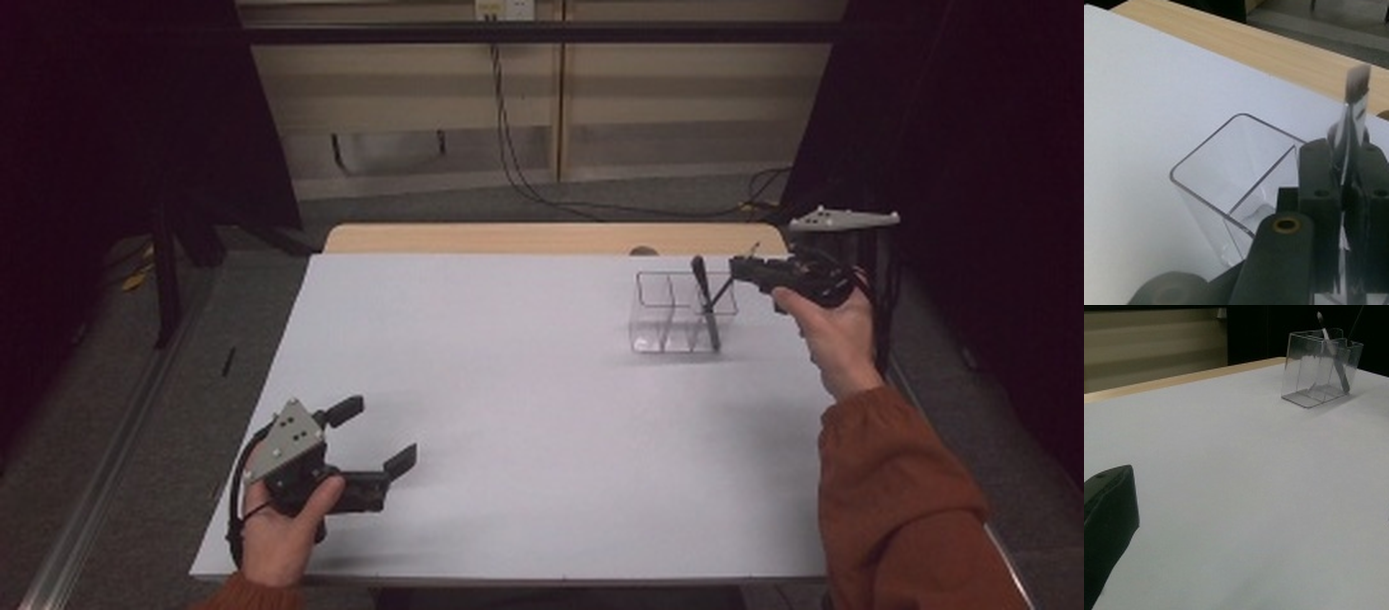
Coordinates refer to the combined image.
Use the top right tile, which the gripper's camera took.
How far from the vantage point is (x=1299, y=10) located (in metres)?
1.845

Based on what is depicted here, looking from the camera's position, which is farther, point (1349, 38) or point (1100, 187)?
point (1349, 38)

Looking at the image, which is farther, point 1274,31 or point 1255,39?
point 1274,31

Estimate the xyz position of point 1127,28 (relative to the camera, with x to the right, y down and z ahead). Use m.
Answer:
(-0.155, -0.181, 0.549)

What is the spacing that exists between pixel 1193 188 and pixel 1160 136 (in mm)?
176

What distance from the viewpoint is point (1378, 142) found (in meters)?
0.310

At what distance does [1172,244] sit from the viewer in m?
0.290

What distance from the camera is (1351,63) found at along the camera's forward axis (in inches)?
16.88

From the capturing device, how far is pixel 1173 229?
0.982ft

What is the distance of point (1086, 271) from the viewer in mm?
292

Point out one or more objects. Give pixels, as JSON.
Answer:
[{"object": "clear plastic compartment holder", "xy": [1209, 172]}]

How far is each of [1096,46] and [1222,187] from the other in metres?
0.389

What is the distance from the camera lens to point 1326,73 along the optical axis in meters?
0.426

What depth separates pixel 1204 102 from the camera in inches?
15.73

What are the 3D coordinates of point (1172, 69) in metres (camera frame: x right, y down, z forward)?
(-0.076, -0.103, 0.457)

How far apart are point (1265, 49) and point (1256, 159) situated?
0.293 m

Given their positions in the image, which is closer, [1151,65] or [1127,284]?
[1127,284]

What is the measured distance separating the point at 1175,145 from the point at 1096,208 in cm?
8.8
